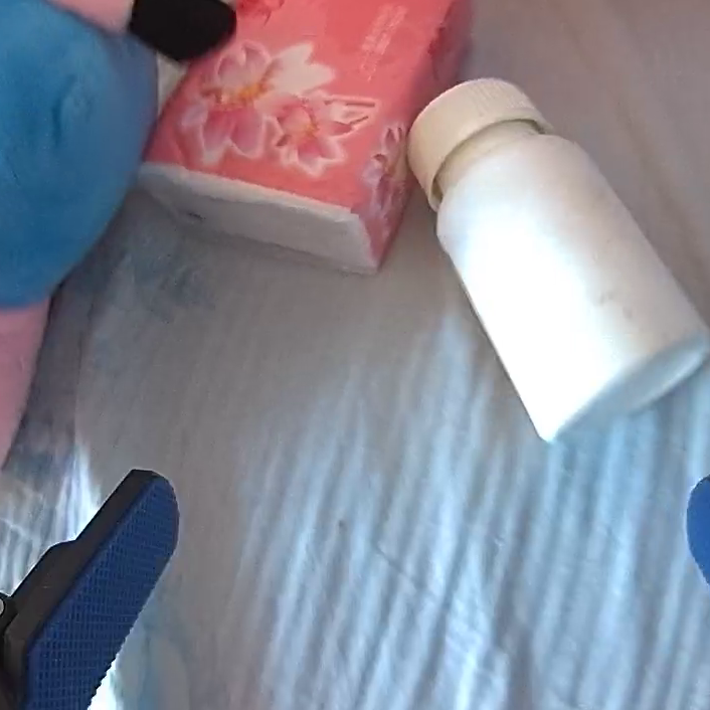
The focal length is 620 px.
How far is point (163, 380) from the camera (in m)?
0.20
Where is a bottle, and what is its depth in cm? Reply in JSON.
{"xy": [552, 252], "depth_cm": 15.9}
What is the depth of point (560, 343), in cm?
15.3
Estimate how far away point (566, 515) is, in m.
0.17
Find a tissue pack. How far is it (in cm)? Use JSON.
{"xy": [316, 102], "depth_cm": 18.5}
